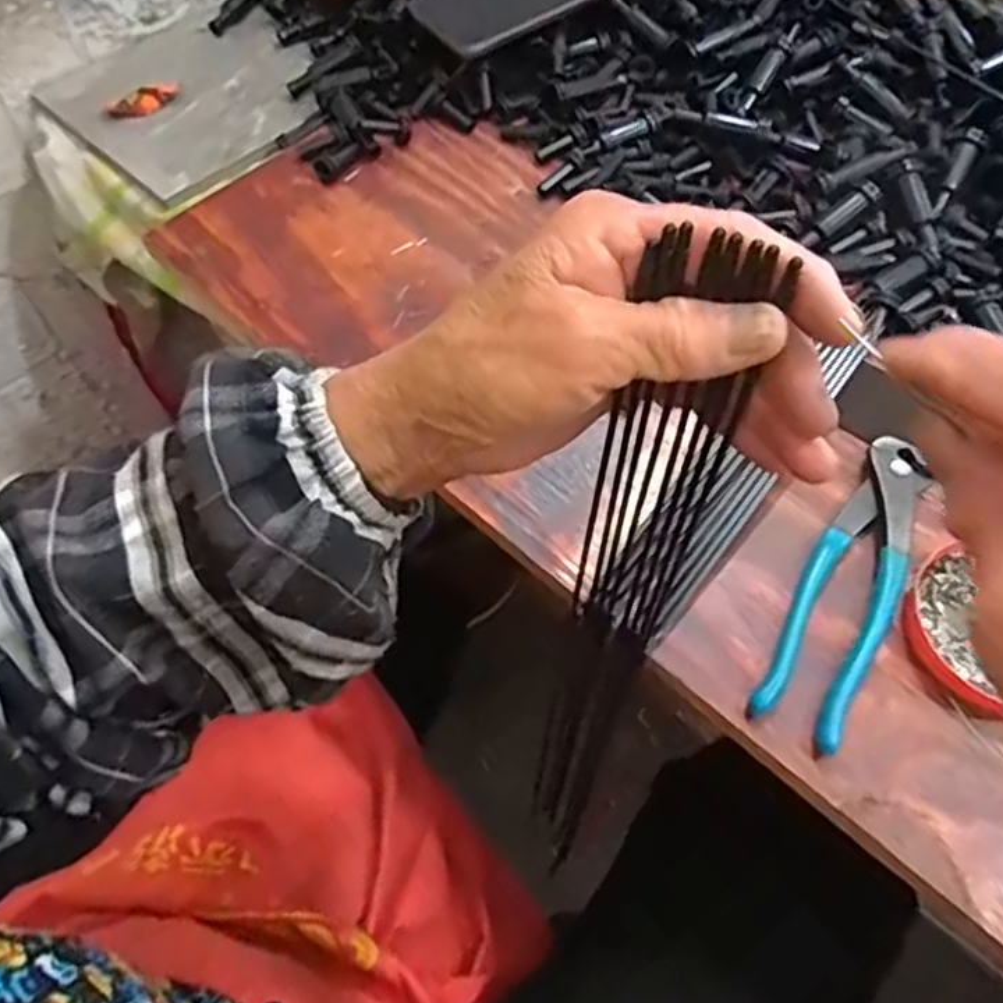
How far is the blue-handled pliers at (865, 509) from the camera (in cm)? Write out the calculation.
Edge pixels: (883, 435), (761, 718)
Real size across the line of sight ≈ 14.8 cm
Apparent size = √((883 - 761)² + (718 - 435)²) = 308 px
Focal length ≈ 830 px
Distance = focal length · real size / apparent size = 830 · 14.8 / 308 = 39.9 cm
